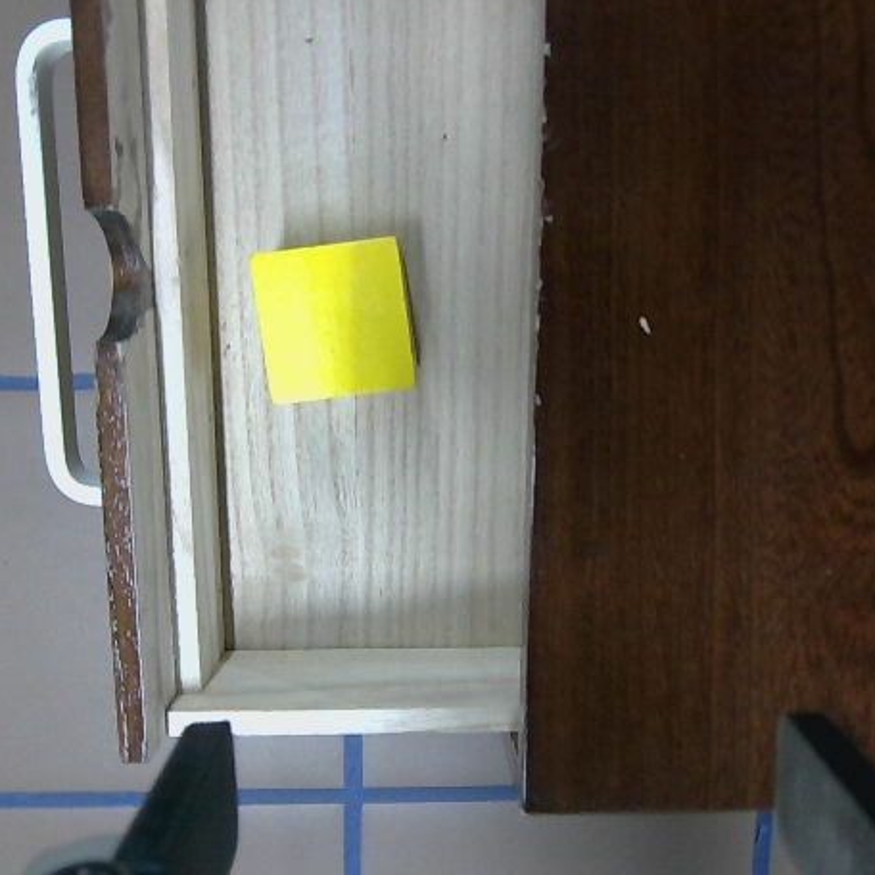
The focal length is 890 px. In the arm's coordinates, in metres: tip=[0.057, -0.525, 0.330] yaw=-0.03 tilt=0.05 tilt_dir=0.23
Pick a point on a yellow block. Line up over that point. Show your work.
Yellow block: at (331, 300)
Spot straight below the gripper: (443, 513)
Offset right in the picture ≈ -0.038 m
Offset up in the picture ≈ 0.084 m
Picture right, in the arm's axes = (cos(yaw), sin(yaw)) = (cos(-0.03), sin(-0.03)) = (1.000, -0.030)
Picture up, in the arm's axes = (-sin(yaw), cos(yaw)) = (0.030, 1.000)
Move = offset right · picture right + offset up · picture up = -0.038 · (1.000, -0.030) + 0.084 · (0.030, 1.000) = (-0.035, 0.085) m
New position = tip + move = (0.057, -0.525) + (-0.035, 0.085) = (0.022, -0.440) m
Distance to move = √((-0.035)² + 0.085²) = 0.092 m
Lined up already (within 0.02 m)? 0.092 ≥ 0.02, so no
